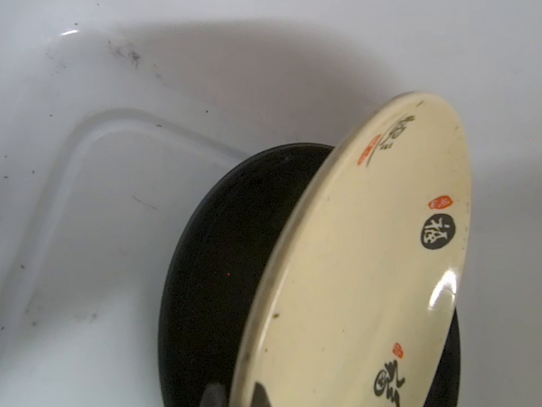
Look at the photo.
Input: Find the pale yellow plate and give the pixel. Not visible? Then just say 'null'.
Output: 349,293
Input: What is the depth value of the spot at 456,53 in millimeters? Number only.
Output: 155
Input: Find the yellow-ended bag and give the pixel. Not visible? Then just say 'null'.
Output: null
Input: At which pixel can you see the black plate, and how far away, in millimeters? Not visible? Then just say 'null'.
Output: 209,265, 137 millimeters
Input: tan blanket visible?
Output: no
